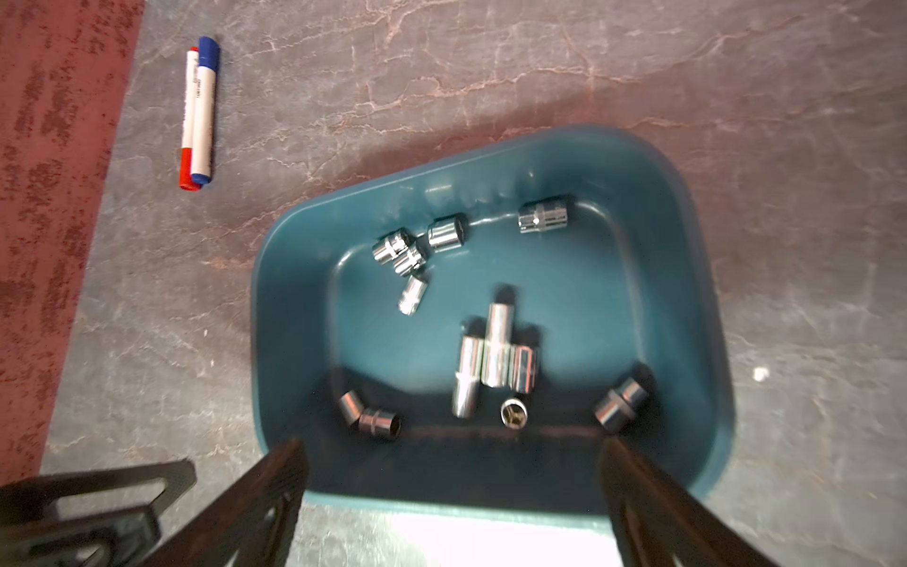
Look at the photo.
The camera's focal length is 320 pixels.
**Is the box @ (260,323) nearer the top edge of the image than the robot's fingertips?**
Yes

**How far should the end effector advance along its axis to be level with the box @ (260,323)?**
4.2 inches

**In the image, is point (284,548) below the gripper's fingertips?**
Yes

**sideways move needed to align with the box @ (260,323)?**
Left 4.8 inches

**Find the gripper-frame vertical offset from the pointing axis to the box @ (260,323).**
Down 1.1 inches

